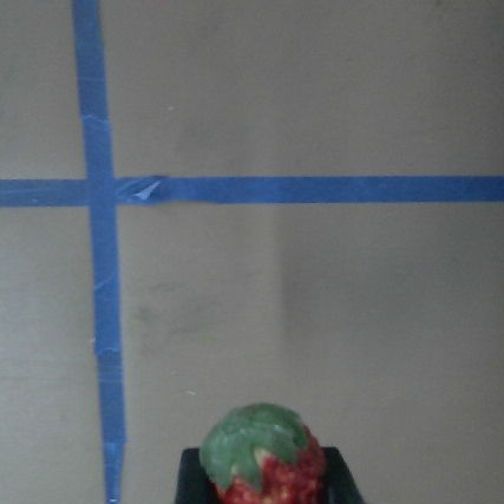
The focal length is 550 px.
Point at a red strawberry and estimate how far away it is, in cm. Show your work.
Position in the image: (262, 459)
Edges: (214, 486), (323, 458)
Span in pixels = √((323 - 214)² + (486 - 458)²) = 113 px
Real span ≈ 2.8 cm
Distance = focal length × real span / span in pixels = 550 × 2.8 / 113 = 13.6 cm
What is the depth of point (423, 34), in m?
0.195
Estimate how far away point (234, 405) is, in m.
0.224
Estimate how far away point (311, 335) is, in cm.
21.9
